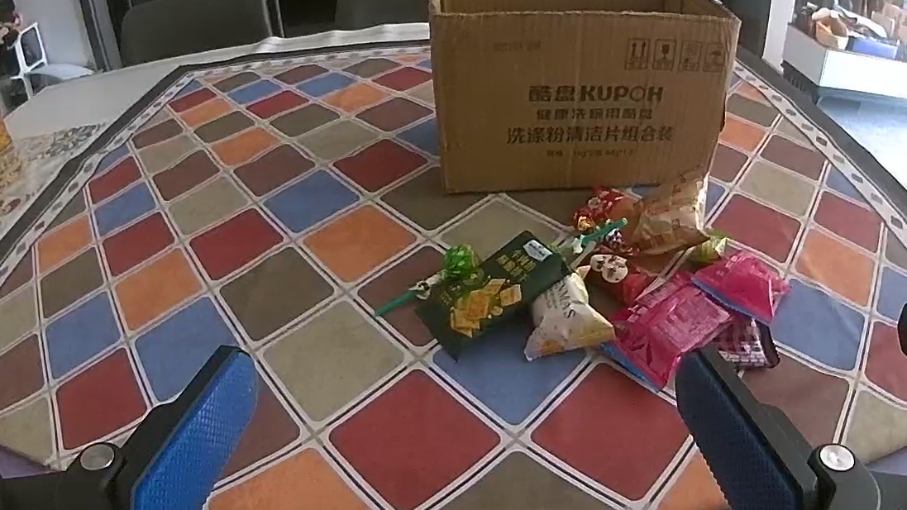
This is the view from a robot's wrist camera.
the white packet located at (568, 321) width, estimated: 4.3 centimeters
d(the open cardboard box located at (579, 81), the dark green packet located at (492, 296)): 16.6 centimeters
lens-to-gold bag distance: 31.6 centimeters
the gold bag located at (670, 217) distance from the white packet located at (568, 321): 10.7 centimeters
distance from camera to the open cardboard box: 34.9 centimeters
